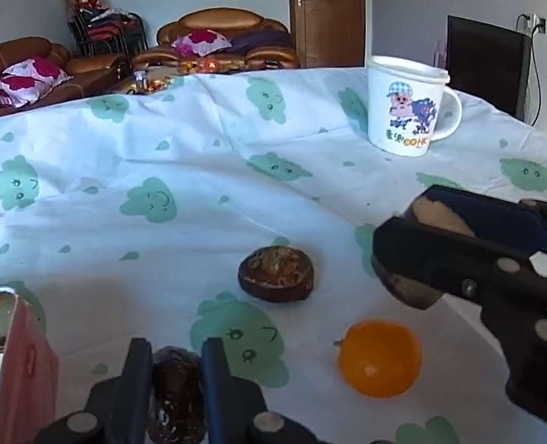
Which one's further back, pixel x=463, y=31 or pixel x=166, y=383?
Pixel x=463, y=31
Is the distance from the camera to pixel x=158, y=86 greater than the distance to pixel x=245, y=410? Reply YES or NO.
YES
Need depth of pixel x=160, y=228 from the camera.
About 0.26 m
